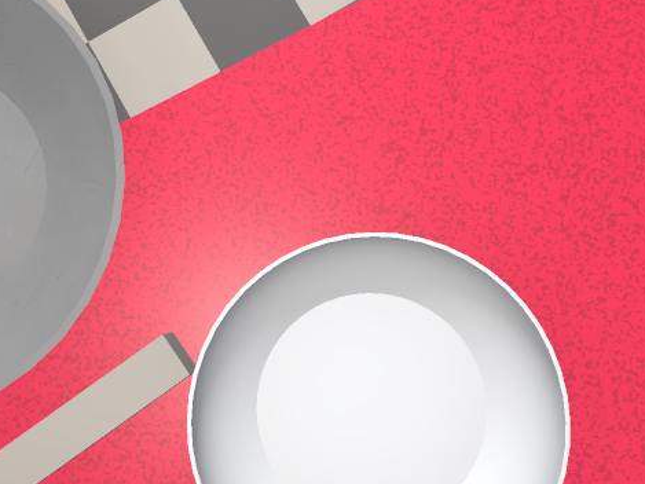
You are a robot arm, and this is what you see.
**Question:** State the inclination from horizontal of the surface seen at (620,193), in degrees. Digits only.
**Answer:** 0

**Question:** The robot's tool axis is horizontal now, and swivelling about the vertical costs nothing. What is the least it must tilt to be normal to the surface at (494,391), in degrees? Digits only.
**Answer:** 58

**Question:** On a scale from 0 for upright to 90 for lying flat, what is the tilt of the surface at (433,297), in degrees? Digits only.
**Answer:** 57

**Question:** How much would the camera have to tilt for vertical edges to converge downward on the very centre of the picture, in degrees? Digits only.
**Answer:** 5

